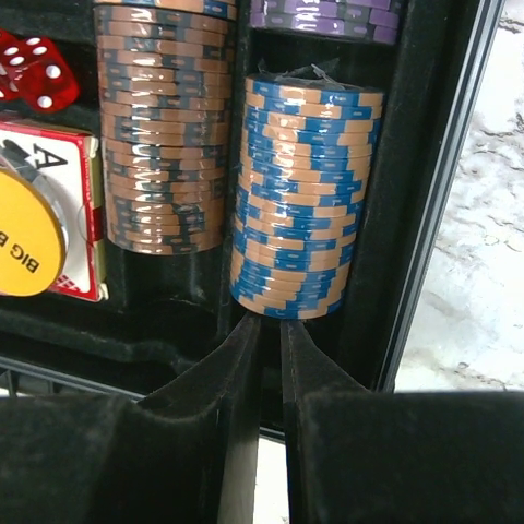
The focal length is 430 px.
<question>What's the spatial distance between the red die at column 37, row 68 and the yellow button at column 0, row 226, in centimeters? Leave out the unit.</question>
<answer>5.6</answer>
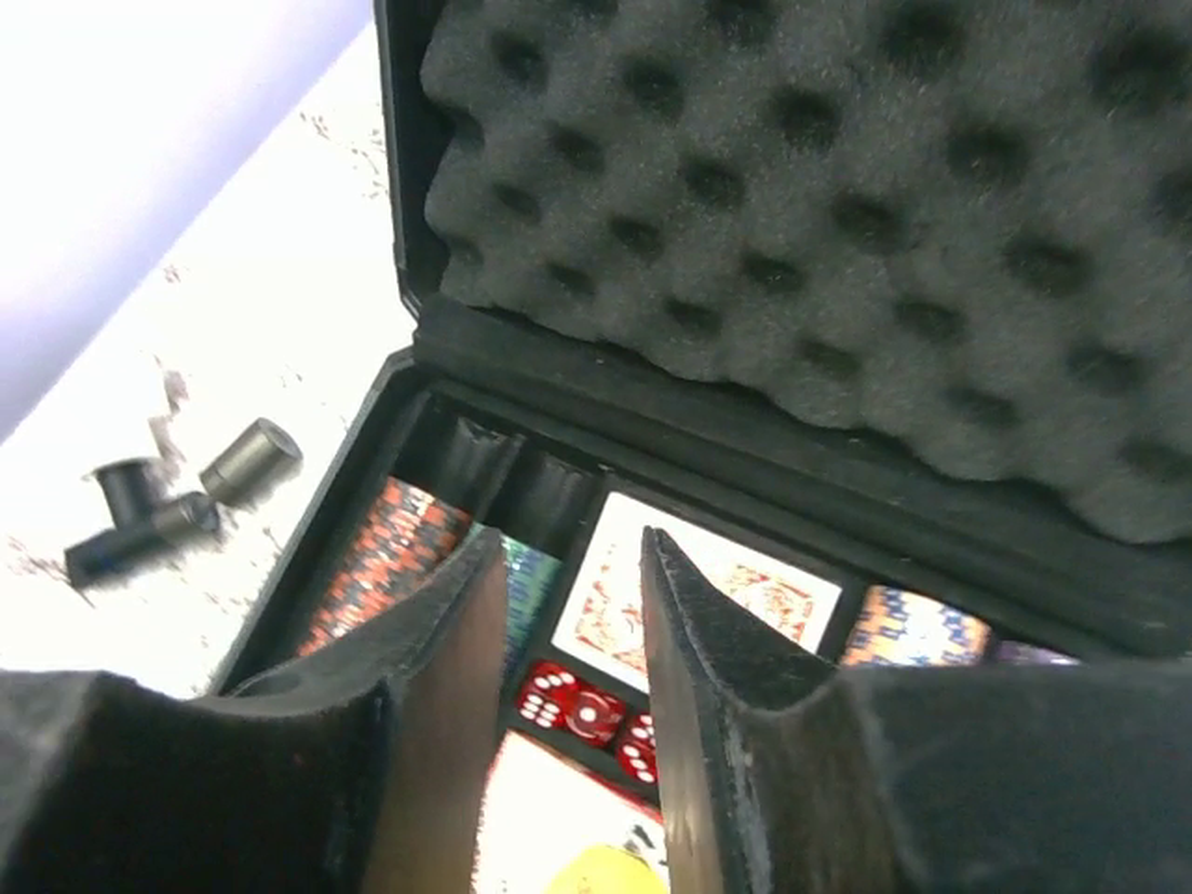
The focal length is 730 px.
<question>What's the spatial distance between the lid at column 900, row 218 and the red die at column 555, row 699, in centimeters? Leave out the unit.</question>
<answer>20.5</answer>
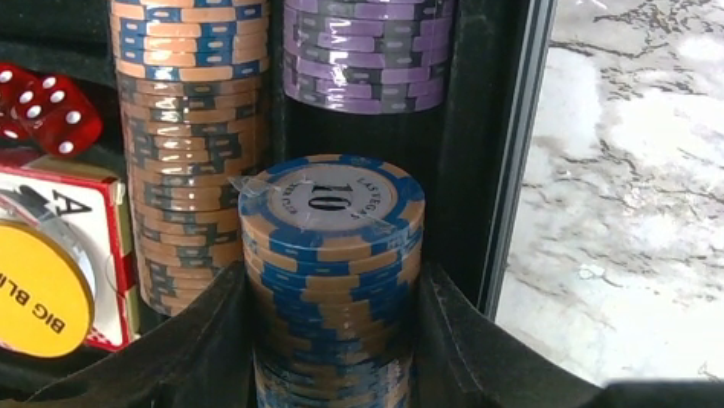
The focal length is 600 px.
<question>What's the spatial distance between the yellow button at column 22, row 286 and the red die at column 57, row 113, in centimeters? Leave out the unit.</question>
<answer>5.7</answer>
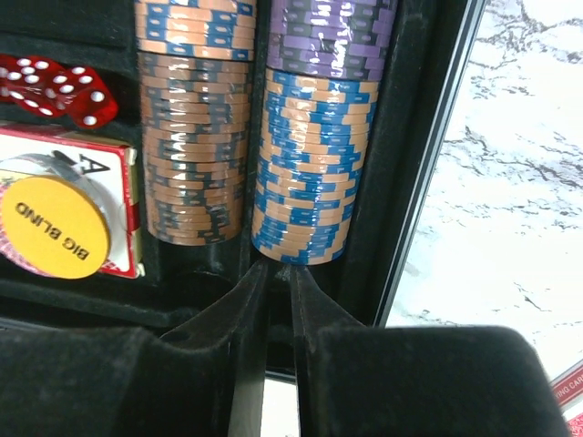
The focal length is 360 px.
<question>What's the spatial distance between the yellow button at column 56, row 227 and the red die at column 77, row 88, in centimeters? Leave out the unit.</question>
<answer>5.8</answer>
